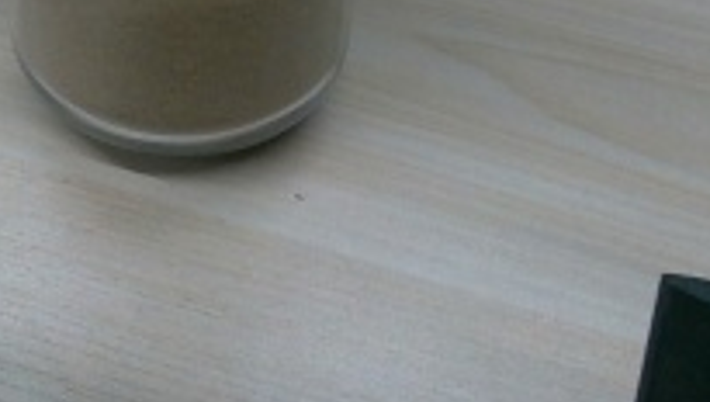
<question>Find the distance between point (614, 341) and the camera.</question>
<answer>11.8 cm</answer>
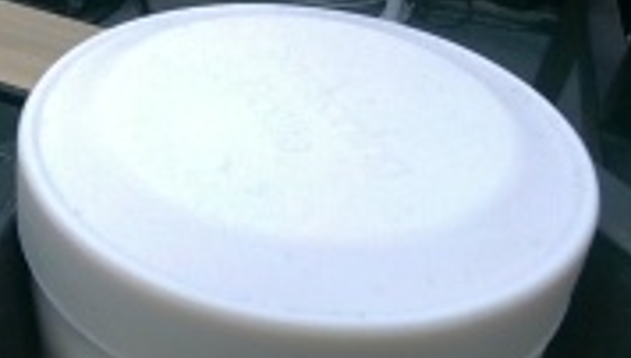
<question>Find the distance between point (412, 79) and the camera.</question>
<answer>8.9 cm</answer>
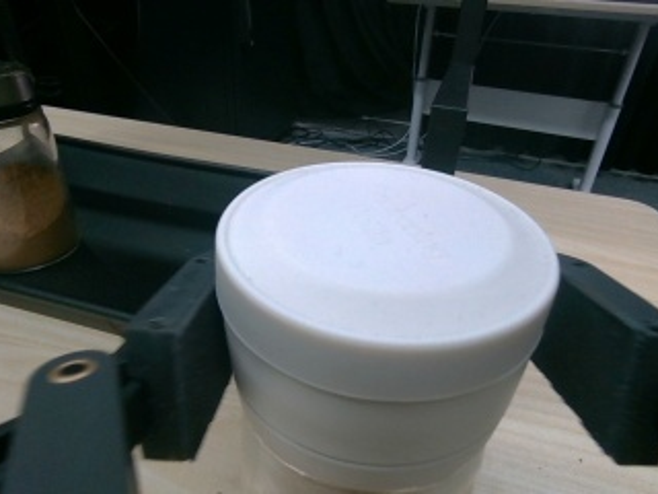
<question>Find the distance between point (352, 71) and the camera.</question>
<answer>229.3 cm</answer>
